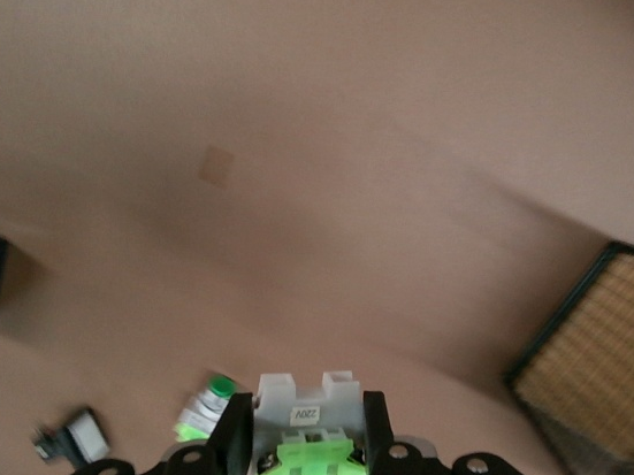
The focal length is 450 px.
Next: depth of pixel (532, 456) minus depth of pixel (521, 143). Measure in inches.

Approximately 2.3 inches.

Range to pixel (597, 338)? Measure in inches.

Approximately 13.5 inches.

How far does pixel (261, 38) lie from the point of view of this shot? Measure in inches.

Approximately 13.9 inches.

From where this photo was taken, how far away is pixel (65, 362)? Measure in inches.

Approximately 16.6 inches.

Please tell me whether pixel (445, 13) or pixel (54, 212) is farther from the camera.

Pixel (54, 212).

In the actual world, pixel (54, 212) is how far from pixel (597, 338)? Measure in inches.

Approximately 18.3 inches.

Based on this photo, what's the distance between pixel (521, 143) and pixel (261, 38)? Measure in inches.

Approximately 8.8 inches.

